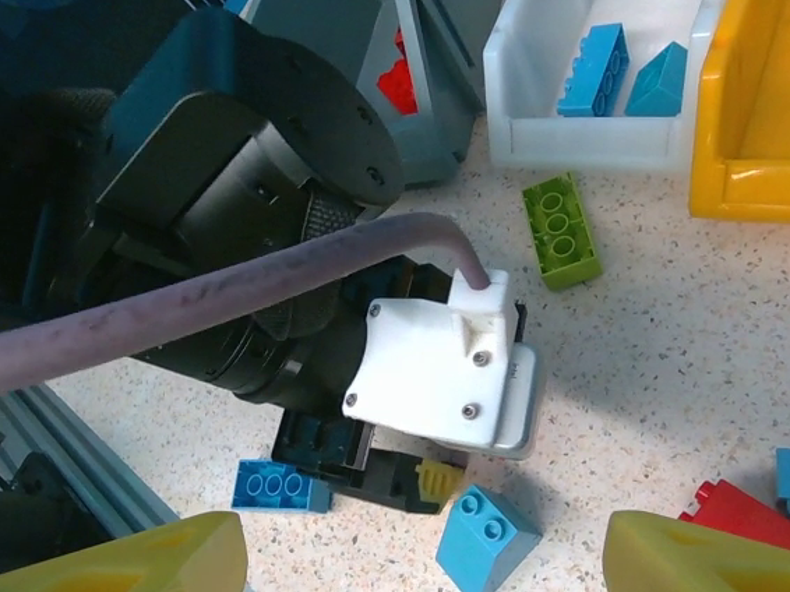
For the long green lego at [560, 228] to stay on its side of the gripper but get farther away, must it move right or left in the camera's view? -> right
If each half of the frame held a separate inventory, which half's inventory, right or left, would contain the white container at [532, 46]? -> right
